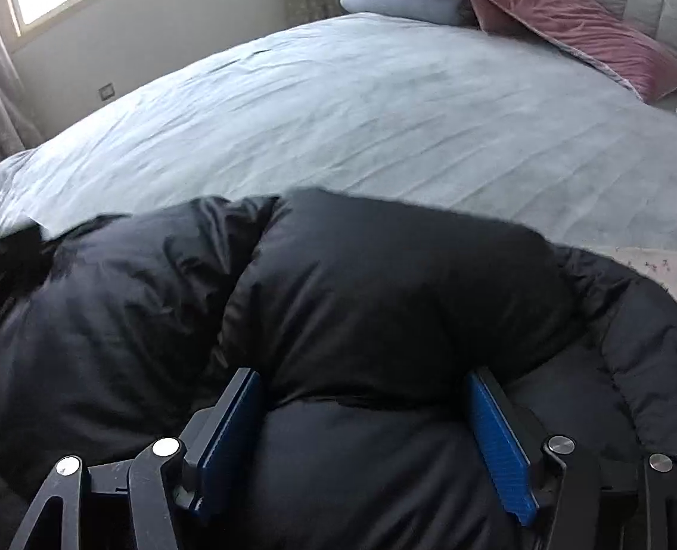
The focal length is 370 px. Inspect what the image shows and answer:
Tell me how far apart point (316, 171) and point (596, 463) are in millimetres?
461

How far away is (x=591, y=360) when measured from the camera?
0.109 metres

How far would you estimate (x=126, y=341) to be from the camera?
0.112 m

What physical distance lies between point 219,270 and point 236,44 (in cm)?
218.9

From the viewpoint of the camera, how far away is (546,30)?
76.5cm

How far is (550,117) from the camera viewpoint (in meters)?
0.536

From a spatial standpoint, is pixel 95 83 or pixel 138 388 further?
pixel 95 83

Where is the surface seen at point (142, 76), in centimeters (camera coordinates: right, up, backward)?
(-109.4, 107.2, -158.6)

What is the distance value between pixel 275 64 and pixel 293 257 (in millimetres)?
895

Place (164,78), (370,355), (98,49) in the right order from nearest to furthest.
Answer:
(370,355)
(164,78)
(98,49)

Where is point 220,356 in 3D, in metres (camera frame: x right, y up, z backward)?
(-0.039, -0.027, -0.115)

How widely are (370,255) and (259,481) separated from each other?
7.3 cm

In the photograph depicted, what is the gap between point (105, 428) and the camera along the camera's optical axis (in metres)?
0.098

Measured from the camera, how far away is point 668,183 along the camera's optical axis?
1.308 ft

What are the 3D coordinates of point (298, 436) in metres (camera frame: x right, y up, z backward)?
(-0.011, -0.044, -0.093)

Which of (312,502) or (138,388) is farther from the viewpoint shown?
(138,388)

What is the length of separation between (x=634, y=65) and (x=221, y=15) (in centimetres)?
197.4

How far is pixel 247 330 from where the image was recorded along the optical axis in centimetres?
11.0

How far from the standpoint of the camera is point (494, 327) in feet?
0.357

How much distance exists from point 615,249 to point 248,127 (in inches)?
23.13

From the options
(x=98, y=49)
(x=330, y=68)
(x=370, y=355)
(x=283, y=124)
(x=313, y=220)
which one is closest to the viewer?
(x=370, y=355)

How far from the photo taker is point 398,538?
0.070 m

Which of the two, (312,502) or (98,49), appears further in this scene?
(98,49)
